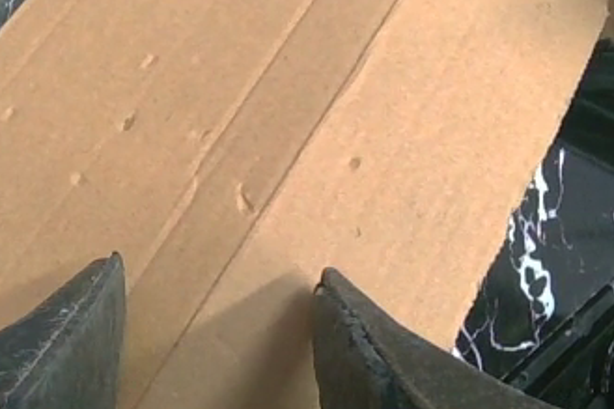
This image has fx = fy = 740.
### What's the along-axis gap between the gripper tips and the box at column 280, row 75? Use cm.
5.2 cm

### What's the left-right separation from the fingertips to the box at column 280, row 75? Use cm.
right by 1.5 cm

